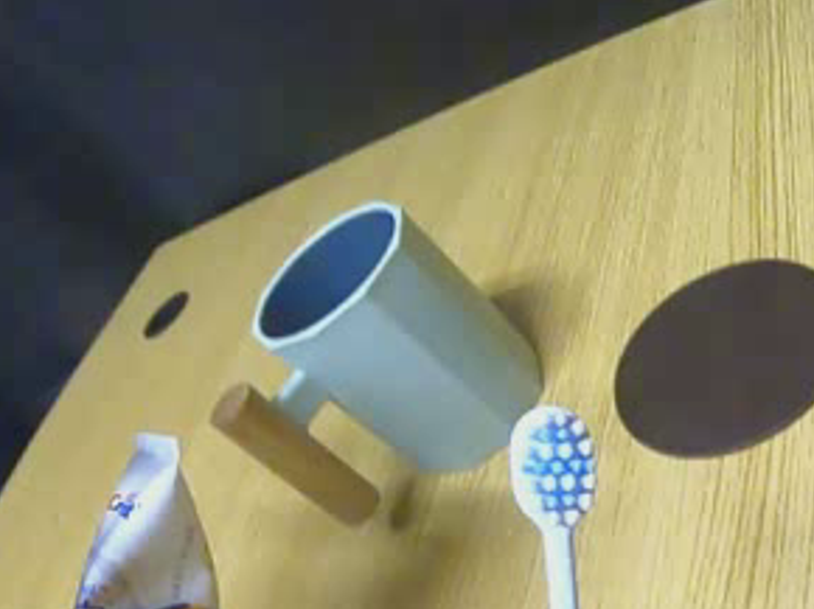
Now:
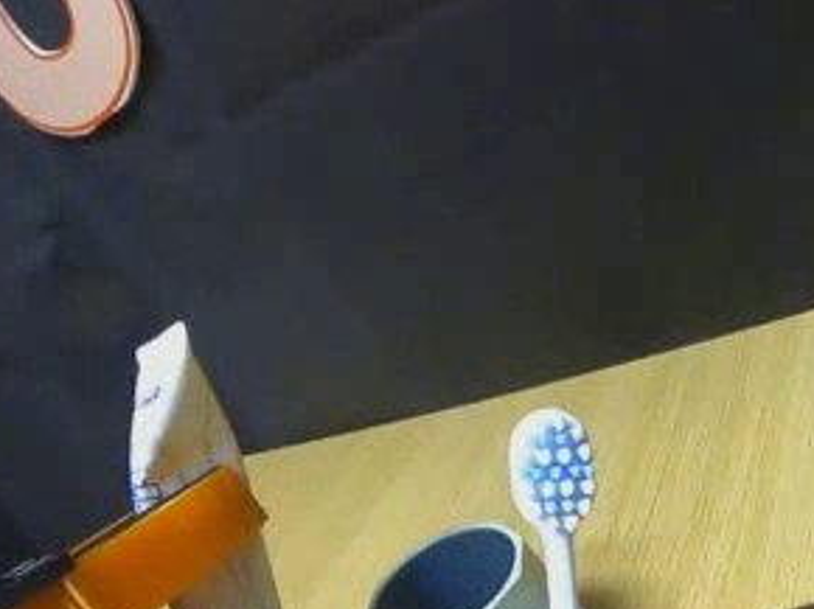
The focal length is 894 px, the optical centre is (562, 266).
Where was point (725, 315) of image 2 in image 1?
[621, 14]
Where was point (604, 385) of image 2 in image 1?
[508, 95]
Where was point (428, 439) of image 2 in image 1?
[335, 181]
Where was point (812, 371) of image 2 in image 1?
[712, 54]
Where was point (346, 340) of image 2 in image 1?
[248, 96]
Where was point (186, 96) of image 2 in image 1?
out of view
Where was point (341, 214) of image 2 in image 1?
out of view
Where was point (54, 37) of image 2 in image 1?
out of view
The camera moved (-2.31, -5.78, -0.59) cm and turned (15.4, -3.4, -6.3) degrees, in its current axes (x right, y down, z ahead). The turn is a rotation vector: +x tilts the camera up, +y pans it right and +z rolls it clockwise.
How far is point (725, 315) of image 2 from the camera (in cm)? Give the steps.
In image 1: (621, 14)
Lens distortion: too large to triangulate
Estimated depth ≈ 55.1 cm
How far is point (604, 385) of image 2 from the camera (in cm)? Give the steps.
In image 1: (508, 95)
Lens distortion: too large to triangulate
Estimated depth ≈ 57.8 cm
